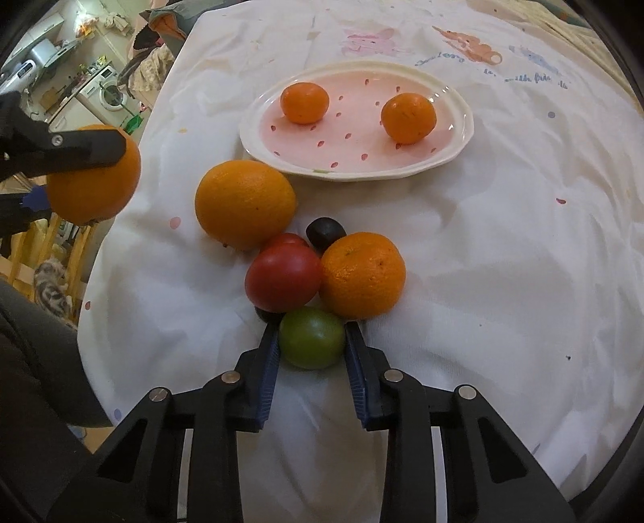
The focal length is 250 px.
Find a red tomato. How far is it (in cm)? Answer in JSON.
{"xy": [283, 277], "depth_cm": 10.5}
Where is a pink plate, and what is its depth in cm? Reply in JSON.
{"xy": [354, 162], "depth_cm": 17.3}
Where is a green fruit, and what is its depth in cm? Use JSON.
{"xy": [312, 337], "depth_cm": 10.5}
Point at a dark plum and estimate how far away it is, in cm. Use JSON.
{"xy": [325, 231], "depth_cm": 14.0}
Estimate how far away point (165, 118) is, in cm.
25.4
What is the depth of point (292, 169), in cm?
14.9
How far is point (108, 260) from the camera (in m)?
0.175
